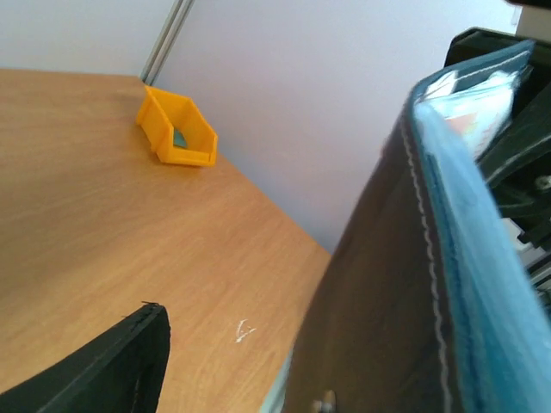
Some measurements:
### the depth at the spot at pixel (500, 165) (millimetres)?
Estimated at 122 millimetres.

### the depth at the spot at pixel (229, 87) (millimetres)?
Estimated at 842 millimetres.

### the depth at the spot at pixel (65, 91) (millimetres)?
Estimated at 657 millimetres.

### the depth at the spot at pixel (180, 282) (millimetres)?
Estimated at 495 millimetres.

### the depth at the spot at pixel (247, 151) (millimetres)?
Estimated at 871 millimetres.

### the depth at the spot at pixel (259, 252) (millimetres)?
Estimated at 659 millimetres.

